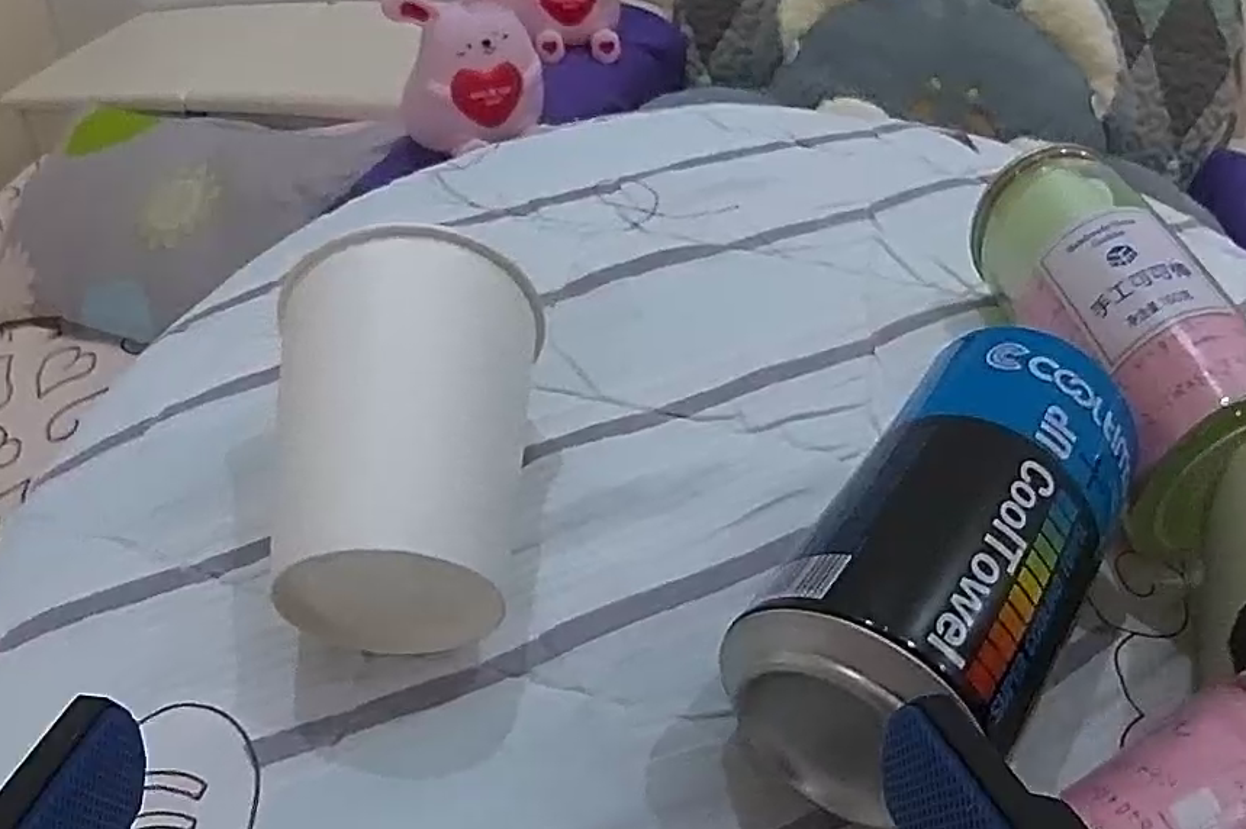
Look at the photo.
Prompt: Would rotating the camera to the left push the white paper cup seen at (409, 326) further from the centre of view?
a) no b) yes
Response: a

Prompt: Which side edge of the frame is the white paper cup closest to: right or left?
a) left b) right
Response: a

